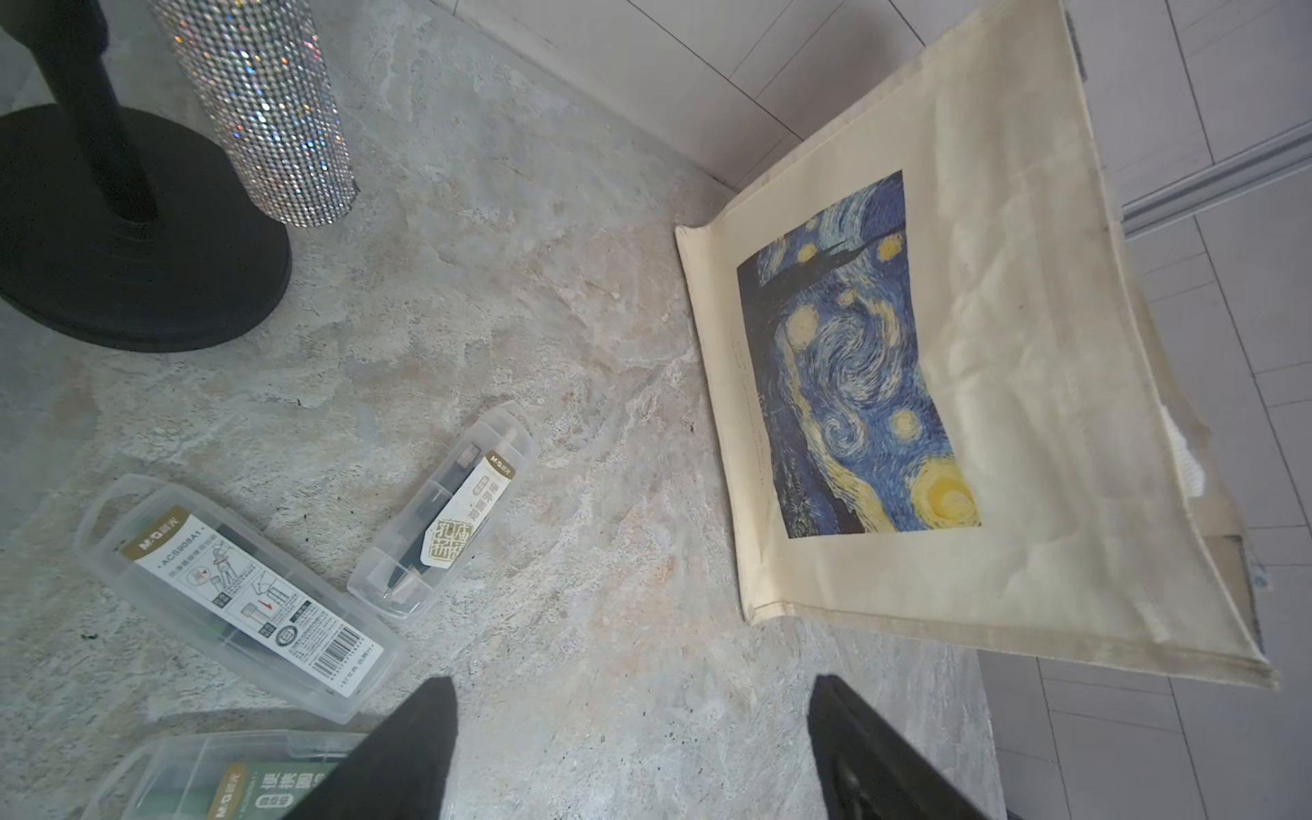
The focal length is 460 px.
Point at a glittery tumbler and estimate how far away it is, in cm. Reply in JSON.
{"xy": [248, 52], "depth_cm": 13.1}
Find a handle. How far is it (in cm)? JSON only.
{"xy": [134, 485], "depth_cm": 20.4}
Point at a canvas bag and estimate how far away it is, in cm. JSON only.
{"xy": [977, 490], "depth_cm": 26.1}
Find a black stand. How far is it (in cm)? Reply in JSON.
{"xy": [143, 257], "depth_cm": 21.2}
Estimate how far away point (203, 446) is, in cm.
22.1
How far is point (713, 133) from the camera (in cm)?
48.9
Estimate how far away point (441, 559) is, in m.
0.25
